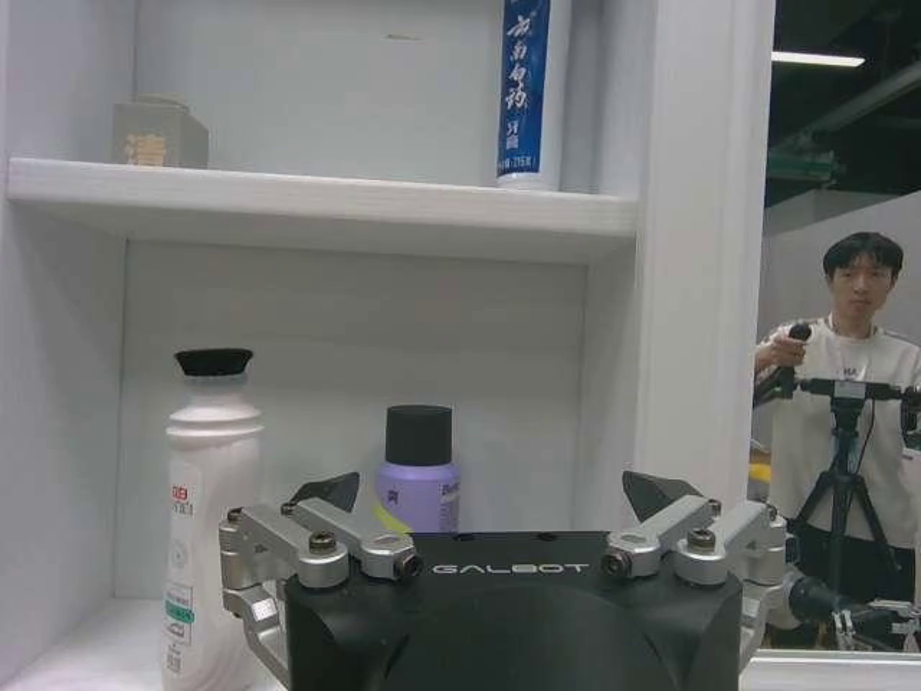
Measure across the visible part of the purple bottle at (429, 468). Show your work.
Physical span ≈ 3.8 cm
Edges: (380, 468), (456, 468)
Span in the image = 456 − 380 = 76 px
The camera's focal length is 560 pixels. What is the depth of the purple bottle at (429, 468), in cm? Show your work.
Depth = focal length × physical span ÷ span in the image = 560 × 3.8 ÷ 76 = 28.0 cm
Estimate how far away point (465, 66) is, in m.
0.31
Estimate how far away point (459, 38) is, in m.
0.31
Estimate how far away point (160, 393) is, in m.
0.32
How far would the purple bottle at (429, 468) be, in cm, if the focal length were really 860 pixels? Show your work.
Depth = focal length × physical span ÷ span in the image = 860 × 3.8 ÷ 76 = 43.0 cm
